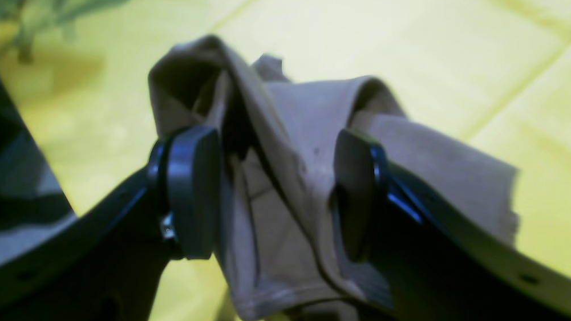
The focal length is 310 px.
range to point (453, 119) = 10.0 inches
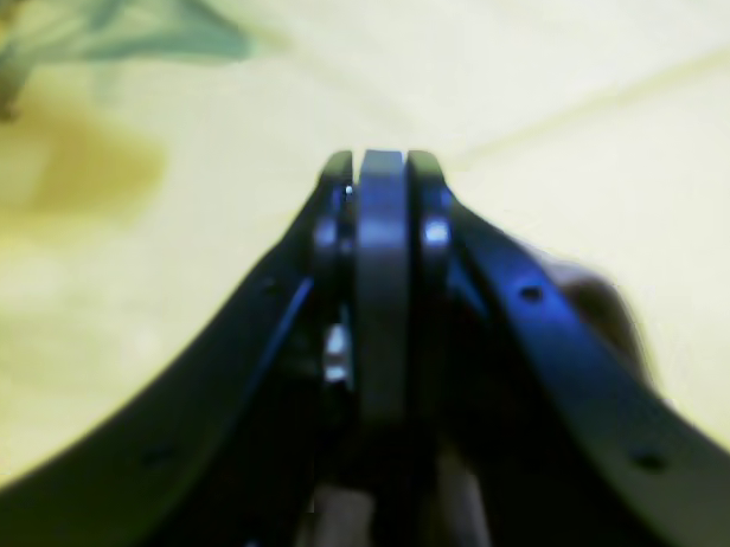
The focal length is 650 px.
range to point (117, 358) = 10.5 inches
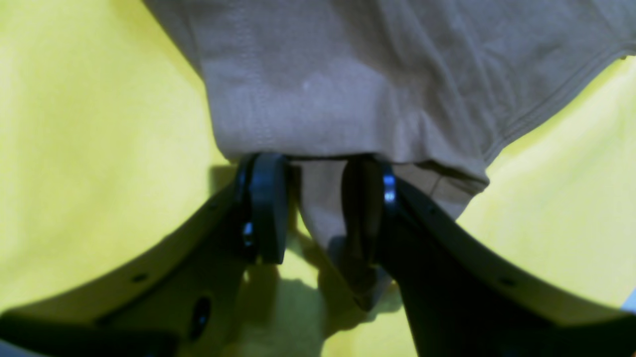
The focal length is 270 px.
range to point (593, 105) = 6.2 inches
